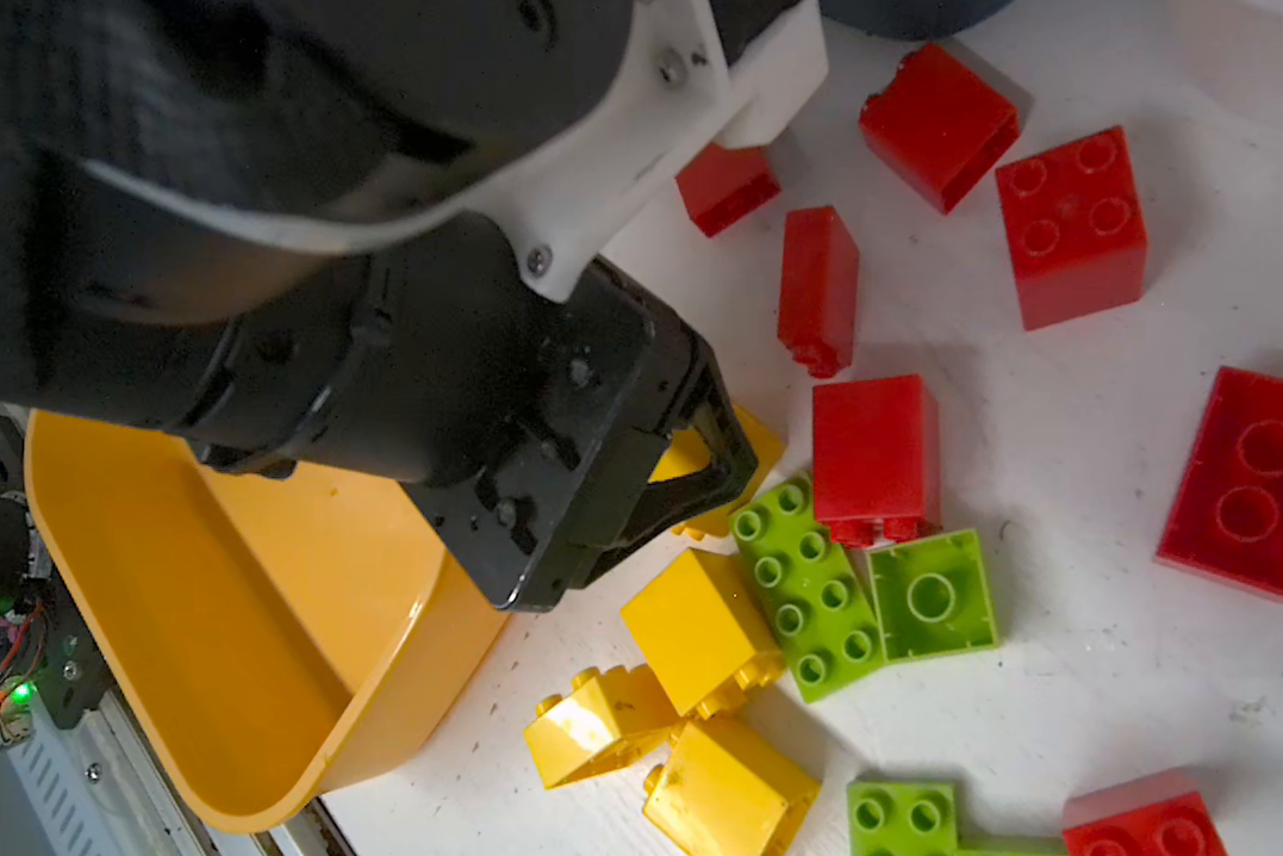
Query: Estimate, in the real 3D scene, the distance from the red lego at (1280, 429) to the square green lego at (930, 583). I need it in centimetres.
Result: Straight line: 9 cm.
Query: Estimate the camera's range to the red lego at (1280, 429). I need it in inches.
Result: The camera is 8 in from the red lego at (1280, 429).
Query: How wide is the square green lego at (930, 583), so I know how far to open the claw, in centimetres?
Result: 3 cm
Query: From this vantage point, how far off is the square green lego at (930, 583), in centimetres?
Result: It's 24 cm away.
